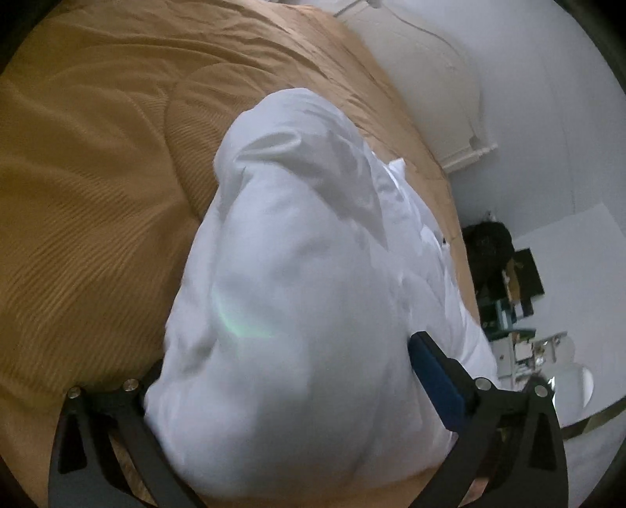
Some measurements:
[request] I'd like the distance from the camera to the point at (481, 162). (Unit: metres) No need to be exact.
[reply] Approximately 1.51 m.
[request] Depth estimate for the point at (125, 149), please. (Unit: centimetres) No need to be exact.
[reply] Approximately 10 cm.
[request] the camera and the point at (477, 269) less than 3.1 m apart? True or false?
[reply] True.
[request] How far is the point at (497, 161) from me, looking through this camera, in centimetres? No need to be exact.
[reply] Approximately 144 cm.
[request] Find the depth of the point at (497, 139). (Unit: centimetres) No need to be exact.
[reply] Approximately 130 cm.
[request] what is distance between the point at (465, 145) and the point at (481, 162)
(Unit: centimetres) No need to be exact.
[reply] Approximately 25 cm.
